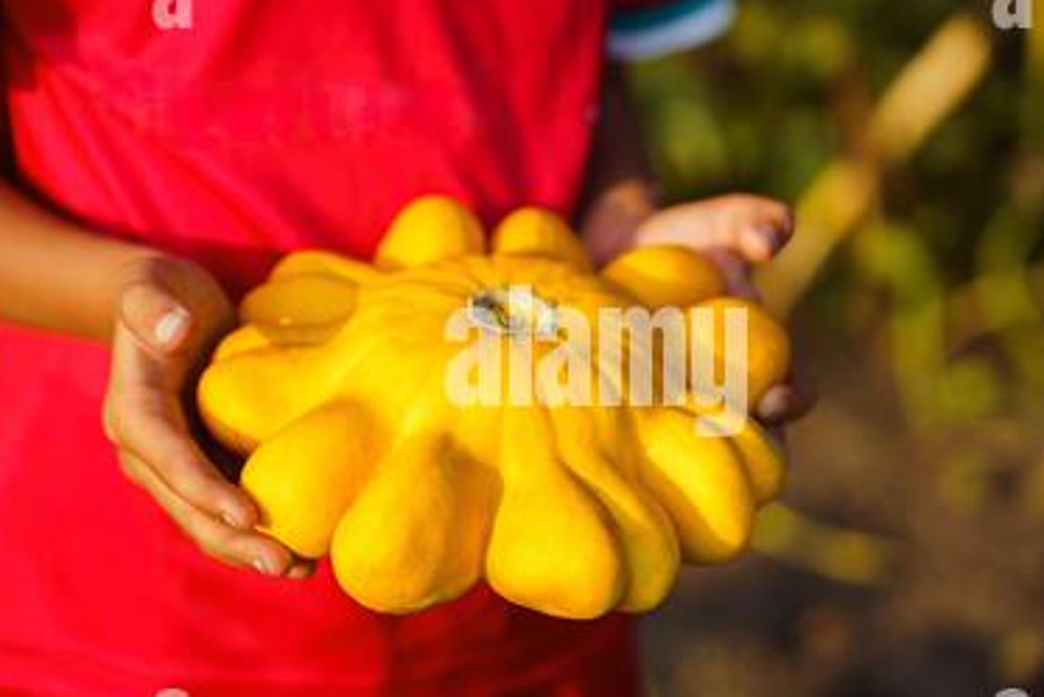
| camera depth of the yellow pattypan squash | 96 cm |
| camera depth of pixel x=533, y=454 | 96 cm |
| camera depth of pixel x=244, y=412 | 97 cm |
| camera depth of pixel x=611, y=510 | 96 cm |
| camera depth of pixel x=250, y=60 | 103 cm |
